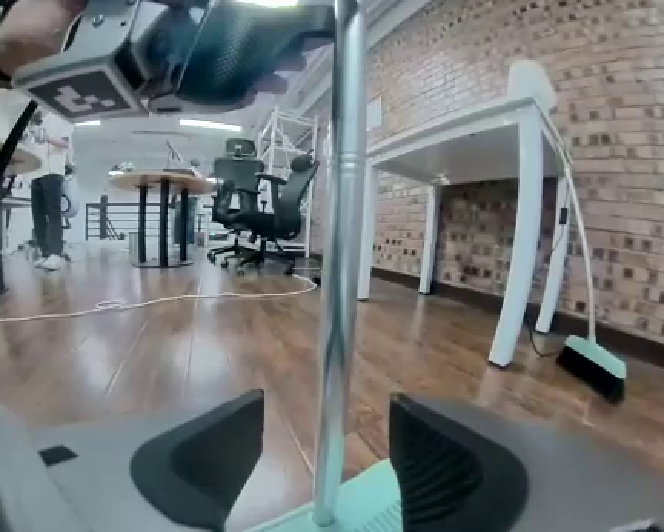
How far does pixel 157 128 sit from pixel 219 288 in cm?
514.2

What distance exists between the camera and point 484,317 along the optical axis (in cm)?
92.5

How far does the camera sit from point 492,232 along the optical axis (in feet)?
3.37

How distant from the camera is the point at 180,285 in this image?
1130 millimetres

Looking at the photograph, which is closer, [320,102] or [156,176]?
[156,176]

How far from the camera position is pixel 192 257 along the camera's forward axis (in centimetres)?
232.8

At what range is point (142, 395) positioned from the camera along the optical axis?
31.5 cm

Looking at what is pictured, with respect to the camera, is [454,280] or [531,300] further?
[454,280]

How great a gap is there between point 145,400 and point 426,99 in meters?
2.00

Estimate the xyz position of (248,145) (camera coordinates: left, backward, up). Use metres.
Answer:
(0.781, -1.967, 1.136)

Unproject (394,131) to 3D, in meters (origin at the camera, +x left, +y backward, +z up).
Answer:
(-0.483, -1.638, 1.054)

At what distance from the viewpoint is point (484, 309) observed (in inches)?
41.27

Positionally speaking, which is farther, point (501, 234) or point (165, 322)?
point (501, 234)

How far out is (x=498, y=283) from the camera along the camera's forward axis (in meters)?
0.99

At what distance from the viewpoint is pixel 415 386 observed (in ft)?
1.43

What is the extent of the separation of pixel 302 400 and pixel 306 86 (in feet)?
12.82

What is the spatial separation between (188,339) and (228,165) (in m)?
1.93

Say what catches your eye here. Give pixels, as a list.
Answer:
- pole [335, 271]
